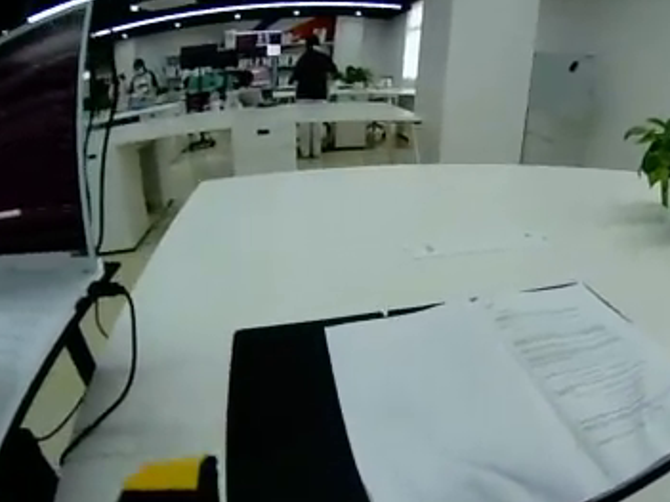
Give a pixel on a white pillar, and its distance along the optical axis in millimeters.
x=474, y=25, 2470 mm
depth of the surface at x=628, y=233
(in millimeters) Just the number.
689
